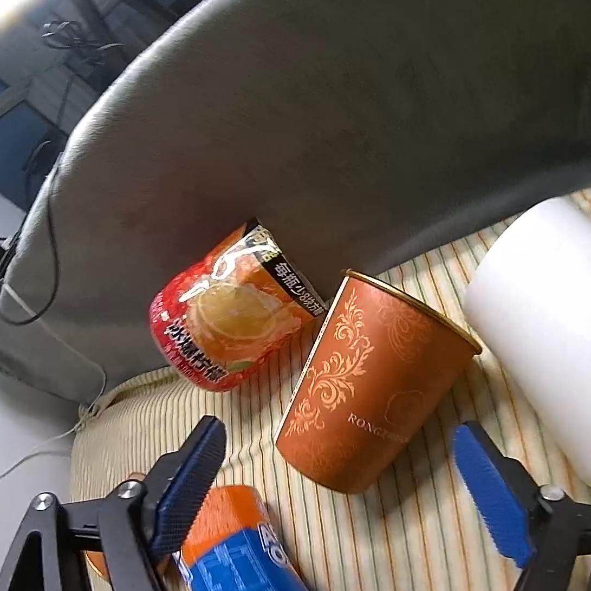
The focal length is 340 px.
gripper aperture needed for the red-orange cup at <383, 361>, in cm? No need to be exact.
5 centimetres.
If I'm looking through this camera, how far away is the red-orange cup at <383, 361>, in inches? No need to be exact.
5 inches.
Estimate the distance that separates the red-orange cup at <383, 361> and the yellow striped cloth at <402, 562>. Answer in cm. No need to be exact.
10 centimetres.
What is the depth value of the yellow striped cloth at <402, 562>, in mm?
133 millimetres.
